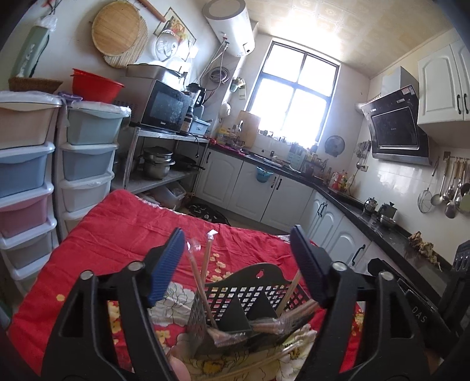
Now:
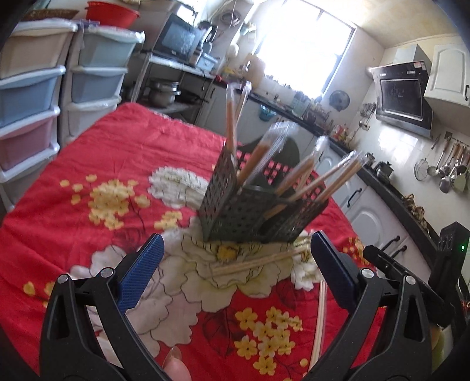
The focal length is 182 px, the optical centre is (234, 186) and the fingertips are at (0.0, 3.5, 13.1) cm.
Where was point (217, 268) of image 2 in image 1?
[203, 379]
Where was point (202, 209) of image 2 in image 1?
[189, 325]
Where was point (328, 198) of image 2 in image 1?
[314, 311]
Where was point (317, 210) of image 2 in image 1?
[306, 320]
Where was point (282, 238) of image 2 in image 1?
[270, 343]
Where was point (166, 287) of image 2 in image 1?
out of view
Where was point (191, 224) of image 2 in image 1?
[178, 342]
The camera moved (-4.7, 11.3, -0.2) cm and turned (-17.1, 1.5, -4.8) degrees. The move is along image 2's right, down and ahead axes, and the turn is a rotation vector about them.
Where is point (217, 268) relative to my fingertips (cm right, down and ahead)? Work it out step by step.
Match in image 1: (203, 379)
Lens distortion: too large to triangulate
Depth: about 21.0 cm
Right of the camera: about -2.1 cm
Down from the camera: about 10.2 cm
From the fingertips = (right, down, depth) - fingertips = (-2.1, 10.2, 21.0) - (0.0, 3.5, 13.1) = (-2.1, 6.7, 7.9) cm
Between the fingers? no
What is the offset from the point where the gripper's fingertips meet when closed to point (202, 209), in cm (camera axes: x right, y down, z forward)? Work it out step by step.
Match in image 1: (189, 325)
Lens distortion: too large to triangulate
Depth: about 27.8 cm
Right of the camera: about -5.0 cm
Down from the camera: about 3.4 cm
From the fingertips = (right, down, depth) - fingertips = (-5.0, 3.4, 27.8) - (0.0, 3.5, 13.1) = (-5.0, -0.1, 14.7) cm
Between the fingers? no
